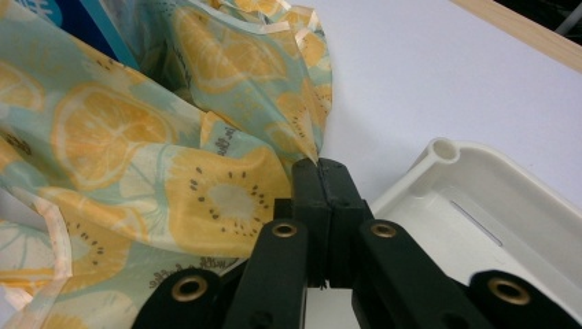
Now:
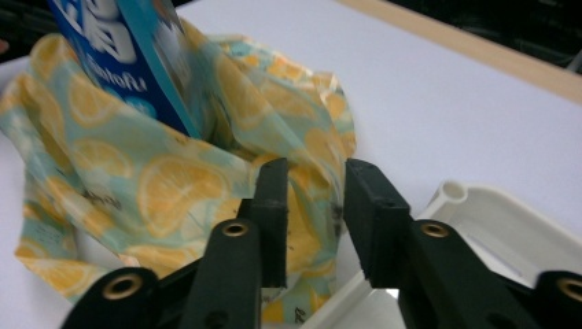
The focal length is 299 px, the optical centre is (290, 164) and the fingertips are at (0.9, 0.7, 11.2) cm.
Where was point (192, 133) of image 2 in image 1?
[122, 55]
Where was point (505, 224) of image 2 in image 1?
[494, 190]
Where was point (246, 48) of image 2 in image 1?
out of view
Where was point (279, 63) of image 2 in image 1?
out of view
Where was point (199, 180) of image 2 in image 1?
[138, 120]
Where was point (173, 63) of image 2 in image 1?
out of view
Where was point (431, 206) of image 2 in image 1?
[416, 168]
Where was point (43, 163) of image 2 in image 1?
out of view
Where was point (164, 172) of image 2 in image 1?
[90, 106]
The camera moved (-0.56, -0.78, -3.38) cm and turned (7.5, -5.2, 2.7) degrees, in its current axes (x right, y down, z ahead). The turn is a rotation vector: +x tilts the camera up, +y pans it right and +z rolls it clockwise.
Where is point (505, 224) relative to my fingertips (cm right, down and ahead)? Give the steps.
In image 1: (494, 190)
Lens distortion: small
Corrected for the turn = (494, 190) rotated by (-7.5, 5.2, -2.7) degrees = (543, 222)
Shift in x = 543 - 505 = 38 px
Pixels from centre = 543 - 290 = 253 px
Depth = (focal length · move right - pixels from centre · move ahead) / shift = (299 · (-0.56) - 253 · (-3.38)) / 38 = (-167.44 - (-855.14)) / 38 = 687.7 / 38 = 18.1 cm
Right of the camera ≈ 13.2 cm
Down from the camera ≈ 3.7 cm
Offset = (right, down, depth) - fingertips = (13.2, 3.7, 18.1) - (0.9, 0.7, 11.2) = (12.3, 3.0, 6.9) cm
Between the fingers? no
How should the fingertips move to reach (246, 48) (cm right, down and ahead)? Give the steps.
In image 1: out of view, so can't triangulate
Depth ≈ 32.3 cm
Right of the camera = (x - centre x) · depth / focal length = (246 - 290) · 32.3 / 299 = -4.8 cm
Down from the camera = (y - centre y) · depth / focal length = (48 - 164) · 32.3 / 299 = -12.5 cm
Offset = (right, down, depth) - fingertips = (-4.8, -12.5, 32.3) - (0.9, 0.7, 11.2) = (-5.7, -13.2, 21.1) cm
Between the fingers? no
